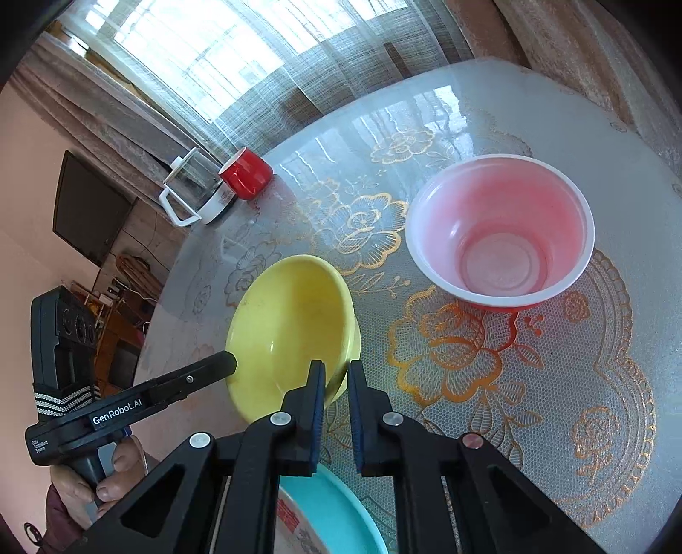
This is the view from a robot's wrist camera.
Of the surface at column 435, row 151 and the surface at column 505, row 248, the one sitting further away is the surface at column 435, row 151.
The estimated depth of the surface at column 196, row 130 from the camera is 31 inches.
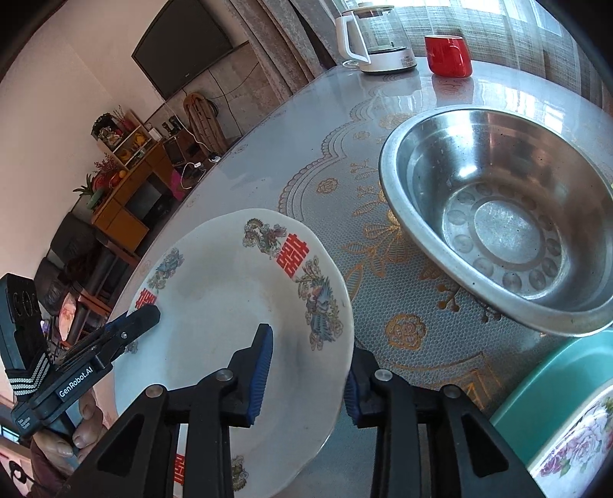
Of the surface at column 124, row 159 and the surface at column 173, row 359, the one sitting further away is the surface at column 124, row 159.
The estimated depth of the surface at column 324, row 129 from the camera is 11 inches.
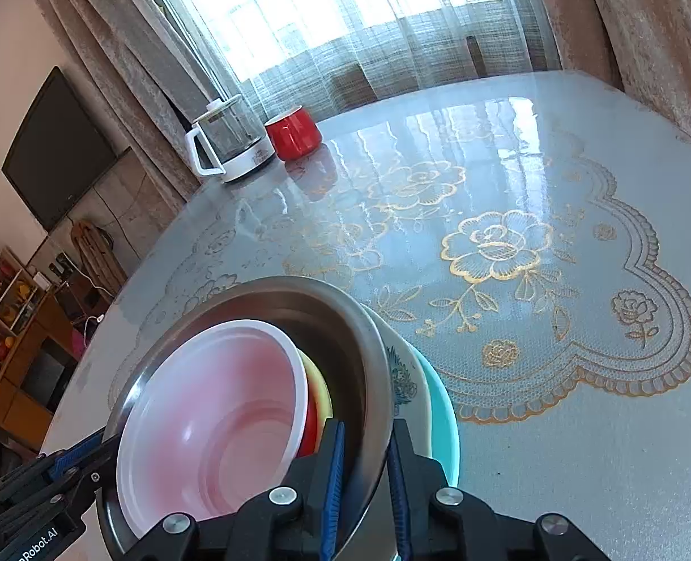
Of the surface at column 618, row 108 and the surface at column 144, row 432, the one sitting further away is the surface at column 618, row 108.
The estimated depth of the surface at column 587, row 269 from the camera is 8 inches.
